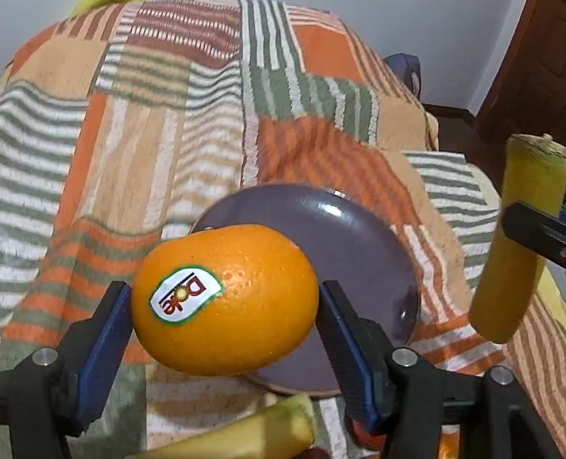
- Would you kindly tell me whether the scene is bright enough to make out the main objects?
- Yes, the scene is lit well enough to see the main objects clearly.
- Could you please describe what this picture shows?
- A black gripper holds a rounded orange object with a sticker on it above a dark plate on a striped patchwork quilt, with a yellow elongated object at the right and more produce-like items at the bottom.
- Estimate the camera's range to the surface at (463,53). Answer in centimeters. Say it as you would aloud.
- one hundred sixty-nine centimetres
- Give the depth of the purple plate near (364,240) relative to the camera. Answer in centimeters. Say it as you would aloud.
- thirty-two centimetres
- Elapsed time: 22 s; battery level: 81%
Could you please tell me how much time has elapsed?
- The elapsed time is 22 s.
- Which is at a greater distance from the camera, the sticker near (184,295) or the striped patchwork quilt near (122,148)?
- the striped patchwork quilt
